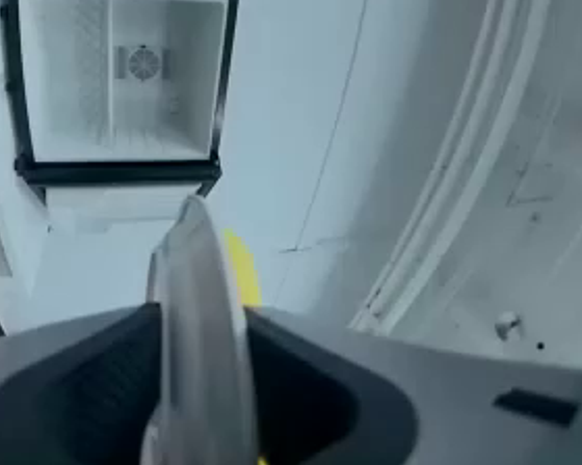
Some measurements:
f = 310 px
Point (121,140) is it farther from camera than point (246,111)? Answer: no
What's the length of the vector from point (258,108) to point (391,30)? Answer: 2.7 feet
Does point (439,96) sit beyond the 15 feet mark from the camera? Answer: no
